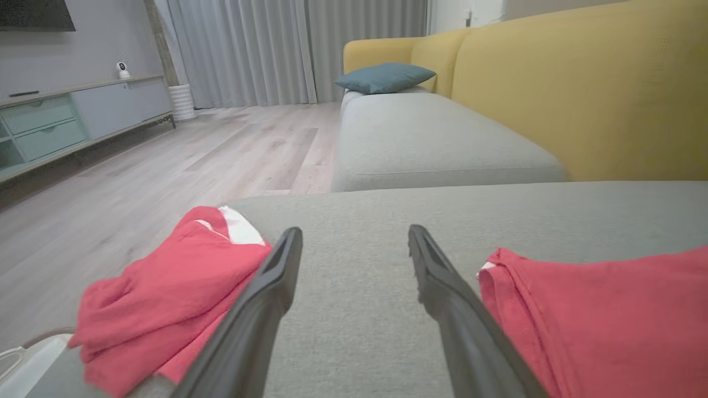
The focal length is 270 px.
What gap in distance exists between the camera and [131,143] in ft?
7.400

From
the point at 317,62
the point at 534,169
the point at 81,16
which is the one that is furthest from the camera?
the point at 317,62

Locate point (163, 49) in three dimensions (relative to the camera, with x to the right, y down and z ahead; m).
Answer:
(-1.949, -1.657, 2.667)

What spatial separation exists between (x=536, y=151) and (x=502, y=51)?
54.1cm

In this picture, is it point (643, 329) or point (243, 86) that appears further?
point (243, 86)

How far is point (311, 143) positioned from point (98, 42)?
2.104 meters

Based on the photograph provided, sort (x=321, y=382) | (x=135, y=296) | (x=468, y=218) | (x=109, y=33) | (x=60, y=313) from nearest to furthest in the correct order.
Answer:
(x=321, y=382), (x=135, y=296), (x=468, y=218), (x=60, y=313), (x=109, y=33)

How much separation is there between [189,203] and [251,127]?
1.509 metres

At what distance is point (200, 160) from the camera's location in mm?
1775

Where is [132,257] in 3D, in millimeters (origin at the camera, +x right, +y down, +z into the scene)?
(-777, 163, 922)

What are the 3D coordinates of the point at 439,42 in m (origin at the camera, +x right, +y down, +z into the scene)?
(0.544, -1.073, 1.692)

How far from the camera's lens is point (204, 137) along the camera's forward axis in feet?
7.493

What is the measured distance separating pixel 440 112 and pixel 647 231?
0.812 m

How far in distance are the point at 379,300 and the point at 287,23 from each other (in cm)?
381.1

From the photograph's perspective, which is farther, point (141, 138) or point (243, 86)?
point (243, 86)

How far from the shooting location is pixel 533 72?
31.24 inches

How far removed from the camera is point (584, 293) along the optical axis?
19.1 cm

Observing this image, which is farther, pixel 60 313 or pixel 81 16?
pixel 81 16

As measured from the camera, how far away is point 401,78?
1604mm

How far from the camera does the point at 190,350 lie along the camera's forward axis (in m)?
0.203

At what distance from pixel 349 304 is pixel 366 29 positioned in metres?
3.742

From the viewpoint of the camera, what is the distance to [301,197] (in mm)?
469

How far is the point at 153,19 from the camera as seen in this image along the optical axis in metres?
2.545
